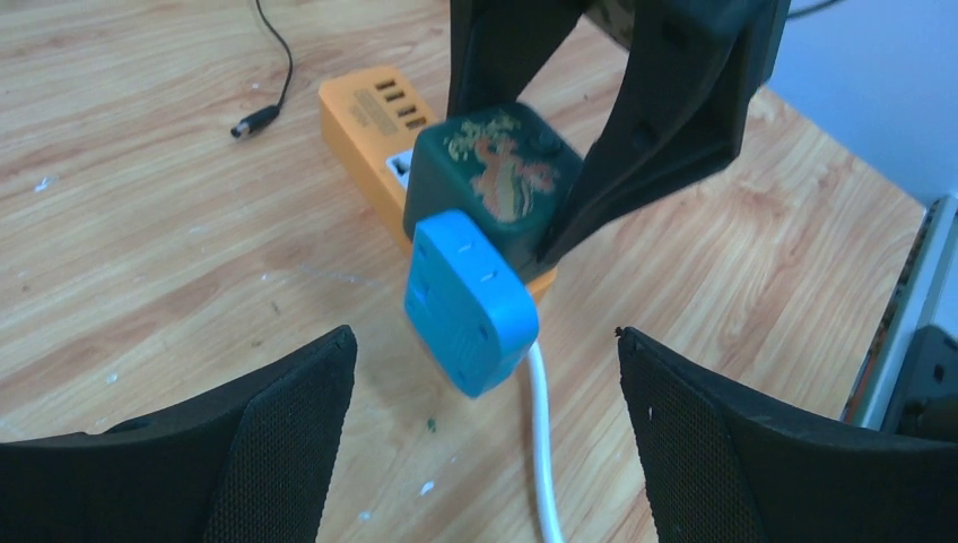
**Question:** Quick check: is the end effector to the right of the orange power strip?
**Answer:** yes

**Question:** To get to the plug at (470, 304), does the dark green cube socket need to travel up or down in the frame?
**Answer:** down

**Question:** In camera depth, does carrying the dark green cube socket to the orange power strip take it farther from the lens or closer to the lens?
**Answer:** farther

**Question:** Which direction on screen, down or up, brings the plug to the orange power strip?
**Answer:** up

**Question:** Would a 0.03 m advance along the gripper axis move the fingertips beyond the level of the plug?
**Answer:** yes

